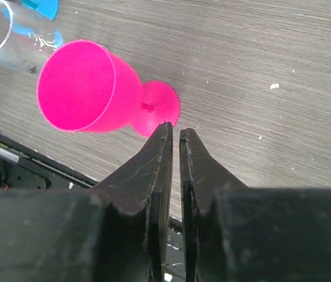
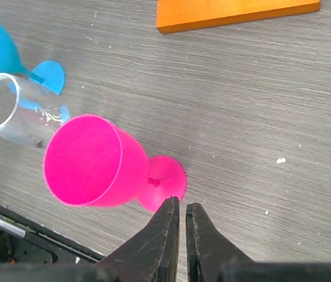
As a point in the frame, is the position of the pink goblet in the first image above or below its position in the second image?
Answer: above
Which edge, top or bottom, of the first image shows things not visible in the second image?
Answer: bottom
